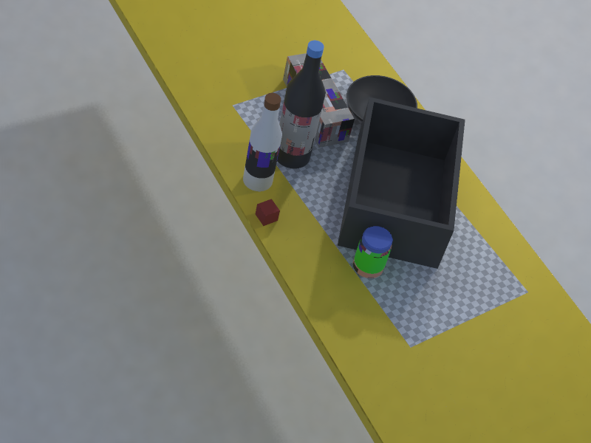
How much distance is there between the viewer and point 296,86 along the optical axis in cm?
204.1

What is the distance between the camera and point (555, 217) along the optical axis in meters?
3.05

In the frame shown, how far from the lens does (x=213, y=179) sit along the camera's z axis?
294.4 cm

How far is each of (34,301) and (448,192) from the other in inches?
43.20

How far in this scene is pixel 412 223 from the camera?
6.549 ft

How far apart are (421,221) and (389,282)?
0.455ft

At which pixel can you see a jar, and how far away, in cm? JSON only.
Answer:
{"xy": [372, 252], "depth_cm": 198.0}

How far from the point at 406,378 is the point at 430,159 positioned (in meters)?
0.54

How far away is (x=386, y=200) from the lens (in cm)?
217.1

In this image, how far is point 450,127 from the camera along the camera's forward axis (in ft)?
7.19

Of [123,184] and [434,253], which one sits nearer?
[434,253]

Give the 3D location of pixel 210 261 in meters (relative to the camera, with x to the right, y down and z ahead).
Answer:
(-0.220, 0.102, 2.769)

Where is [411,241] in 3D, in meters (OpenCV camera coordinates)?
(0.219, 0.037, 2.035)

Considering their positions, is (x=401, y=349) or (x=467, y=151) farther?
(x=467, y=151)

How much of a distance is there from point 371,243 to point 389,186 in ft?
0.83

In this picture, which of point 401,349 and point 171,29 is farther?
point 171,29

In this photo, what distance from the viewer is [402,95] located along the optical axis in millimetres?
2346

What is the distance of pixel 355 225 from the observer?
2029 mm
